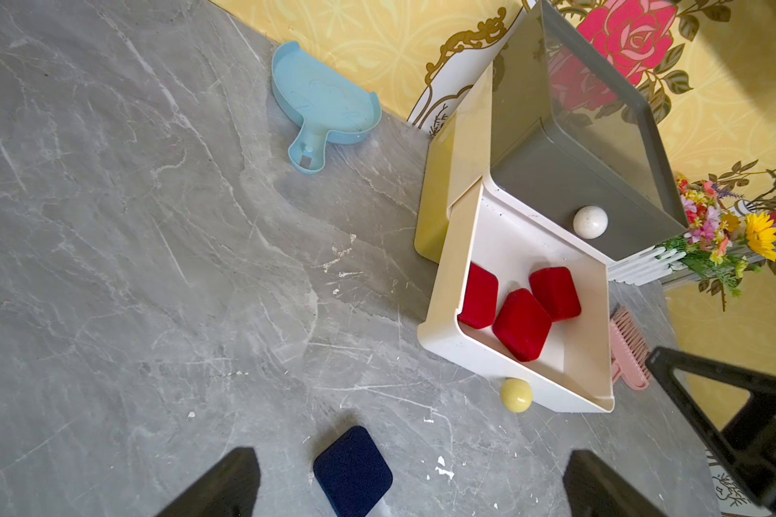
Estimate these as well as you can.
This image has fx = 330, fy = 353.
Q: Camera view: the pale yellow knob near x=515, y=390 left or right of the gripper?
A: Measured against the claw, the pale yellow knob near x=515, y=390 lies right.
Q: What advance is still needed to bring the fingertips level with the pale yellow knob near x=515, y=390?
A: The approach depth from the fingertips to the pale yellow knob near x=515, y=390 is about 6.1 in.
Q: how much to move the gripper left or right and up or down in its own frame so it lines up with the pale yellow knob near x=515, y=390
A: The in-plane displacement from the gripper axis to the pale yellow knob near x=515, y=390 amounts to 3.8 in right and 4.8 in down.
